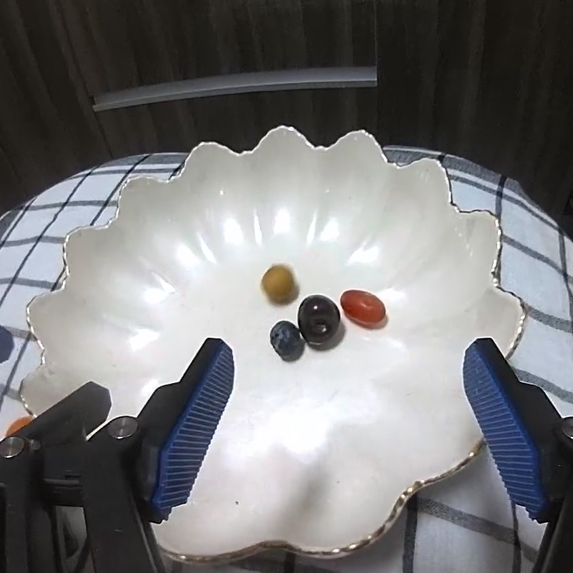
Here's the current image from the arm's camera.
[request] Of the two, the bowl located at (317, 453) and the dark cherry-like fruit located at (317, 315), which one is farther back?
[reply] the dark cherry-like fruit
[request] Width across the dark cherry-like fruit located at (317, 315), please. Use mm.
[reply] 25 mm
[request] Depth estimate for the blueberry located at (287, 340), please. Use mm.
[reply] 236 mm
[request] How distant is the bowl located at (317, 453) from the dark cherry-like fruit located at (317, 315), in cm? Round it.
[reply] 8 cm
